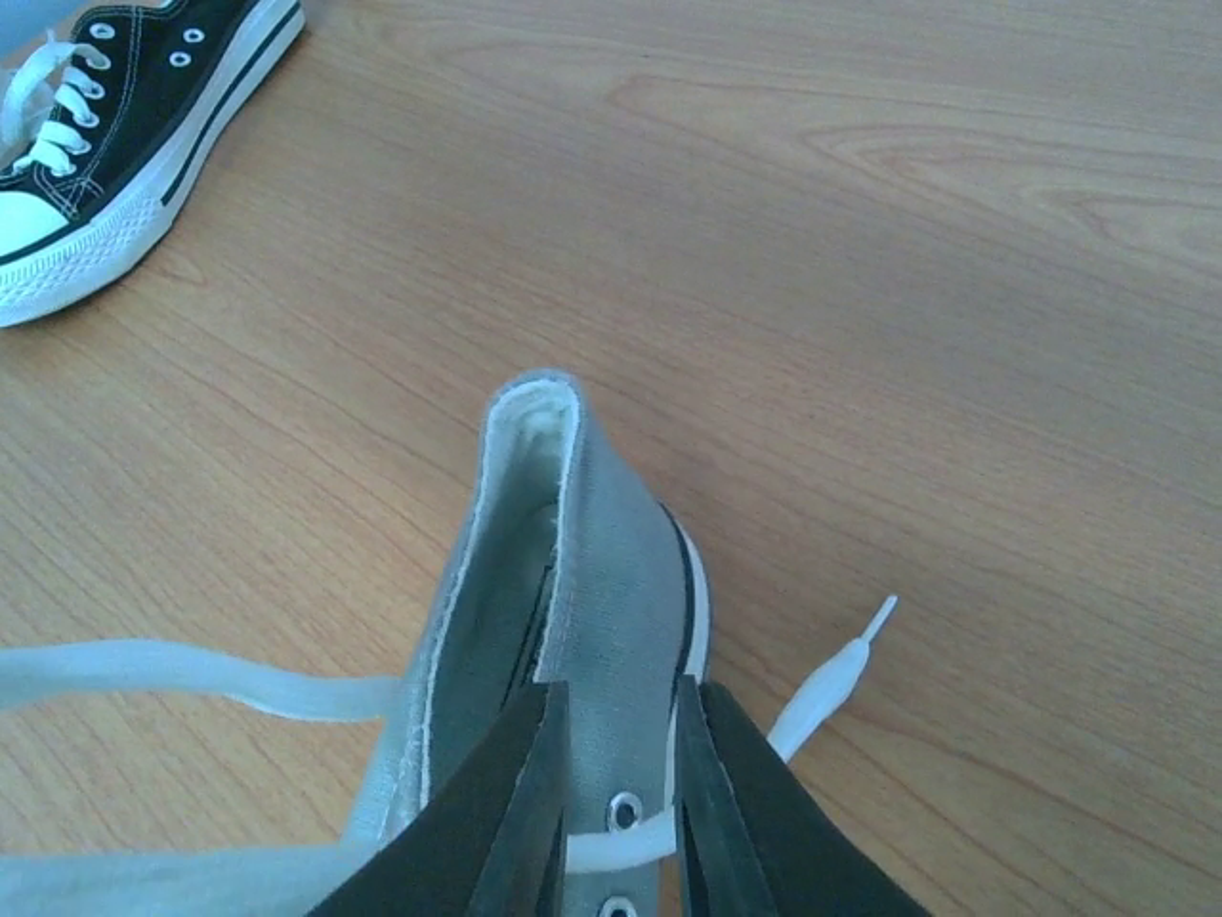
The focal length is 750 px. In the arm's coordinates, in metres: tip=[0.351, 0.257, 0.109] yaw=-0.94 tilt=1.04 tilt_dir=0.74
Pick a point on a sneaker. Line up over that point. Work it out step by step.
Sneaker: at (111, 148)
Spot straight below the gripper: (672, 796)
Gap right in the image: about -0.241 m
Gap up in the image: about 0.264 m
Image right, in the arm's axes = (cos(yaw), sin(yaw)) = (cos(-0.94), sin(-0.94)) = (0.590, -0.808)
Image up, in the arm's axes = (-sin(yaw), cos(yaw)) = (0.808, 0.590)
Move = gap right * image right + gap up * image up = -0.241 * (0.590, -0.808) + 0.264 * (0.808, 0.590) = (0.071, 0.350) m
Target = tip + move = (0.351, 0.257) + (0.071, 0.350) = (0.422, 0.607) m
Distance to move = sqrt(0.071^2 + 0.350^2) = 0.357 m
Lined up to begin with (within 0.02 m)? 0.357 >= 0.02, so no
